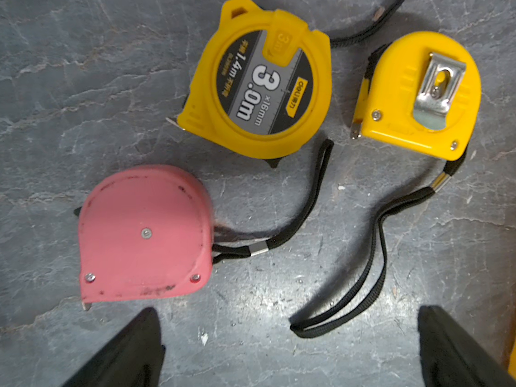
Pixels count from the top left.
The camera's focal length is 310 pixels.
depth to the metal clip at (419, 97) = 14 cm
